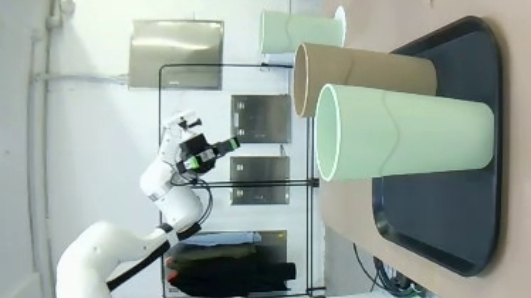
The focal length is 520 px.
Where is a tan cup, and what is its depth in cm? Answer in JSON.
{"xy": [321, 64], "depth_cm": 53.9}
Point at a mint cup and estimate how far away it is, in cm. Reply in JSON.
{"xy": [375, 132], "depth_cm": 42.4}
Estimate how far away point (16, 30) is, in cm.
313.2
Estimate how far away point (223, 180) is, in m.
4.182
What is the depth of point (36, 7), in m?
3.479
